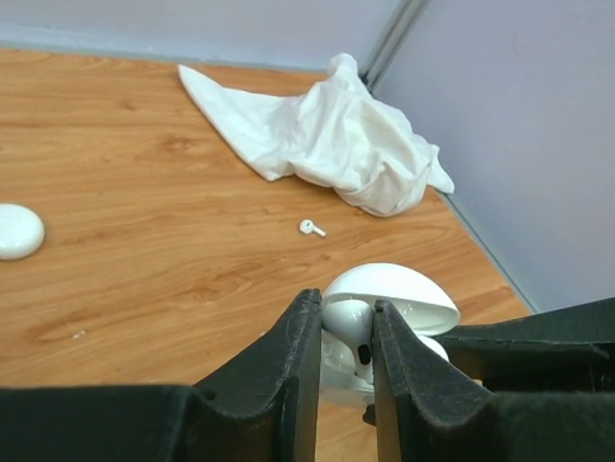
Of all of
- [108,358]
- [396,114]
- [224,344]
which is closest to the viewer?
[108,358]

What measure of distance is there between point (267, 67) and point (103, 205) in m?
0.418

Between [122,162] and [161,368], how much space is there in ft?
0.750

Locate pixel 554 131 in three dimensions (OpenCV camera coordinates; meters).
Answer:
(0.352, -0.142, 0.678)

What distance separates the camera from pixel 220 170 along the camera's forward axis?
0.572 m

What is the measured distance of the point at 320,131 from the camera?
0.591 metres

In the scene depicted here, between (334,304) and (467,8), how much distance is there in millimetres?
749

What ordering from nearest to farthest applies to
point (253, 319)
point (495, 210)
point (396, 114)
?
point (253, 319)
point (396, 114)
point (495, 210)

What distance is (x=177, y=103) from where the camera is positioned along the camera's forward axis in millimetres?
620

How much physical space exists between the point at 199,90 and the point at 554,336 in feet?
1.822

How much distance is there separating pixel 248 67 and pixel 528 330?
0.671 m

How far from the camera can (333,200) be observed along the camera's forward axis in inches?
24.51

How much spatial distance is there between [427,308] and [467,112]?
70.4 centimetres

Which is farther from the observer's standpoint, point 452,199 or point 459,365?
point 452,199

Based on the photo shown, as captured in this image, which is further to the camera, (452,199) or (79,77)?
(452,199)

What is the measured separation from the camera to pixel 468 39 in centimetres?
76.4

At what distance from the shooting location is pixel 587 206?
25.85 inches

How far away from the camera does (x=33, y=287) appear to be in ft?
1.306

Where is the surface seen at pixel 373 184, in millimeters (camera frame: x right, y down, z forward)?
(81, -56, 597)

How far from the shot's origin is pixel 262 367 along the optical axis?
9.0 centimetres

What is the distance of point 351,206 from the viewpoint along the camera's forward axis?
630mm

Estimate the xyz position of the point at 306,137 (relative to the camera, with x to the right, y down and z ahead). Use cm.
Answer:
(0.0, -11.2, 60.0)

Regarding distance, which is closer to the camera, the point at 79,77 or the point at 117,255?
the point at 117,255
